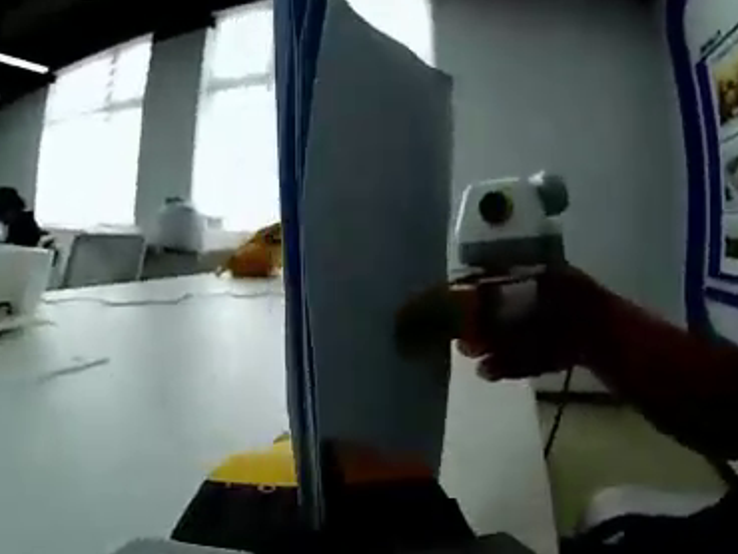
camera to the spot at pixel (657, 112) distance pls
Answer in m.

Looks like 1.925 metres.

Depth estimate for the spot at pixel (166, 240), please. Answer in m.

Depth: 2.331 metres.

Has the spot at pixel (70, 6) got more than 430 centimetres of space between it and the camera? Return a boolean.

False

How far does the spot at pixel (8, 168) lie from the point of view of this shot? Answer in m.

3.478 metres, roughly.

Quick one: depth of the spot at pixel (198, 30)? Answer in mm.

About 2683 millimetres.

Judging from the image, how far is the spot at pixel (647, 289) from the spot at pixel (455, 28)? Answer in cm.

Straight line: 192.0 centimetres.

